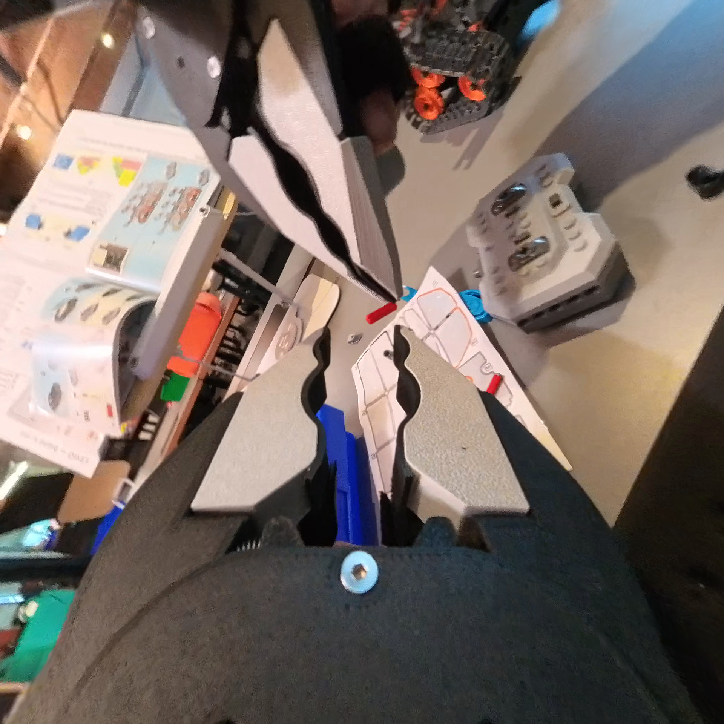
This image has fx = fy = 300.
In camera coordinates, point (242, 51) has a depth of 11.2 cm.
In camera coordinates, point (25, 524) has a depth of 144.1 cm.
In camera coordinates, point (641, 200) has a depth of 16.1 cm.
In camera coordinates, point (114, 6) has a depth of 430.0 cm.
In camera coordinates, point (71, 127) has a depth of 43.2 cm.
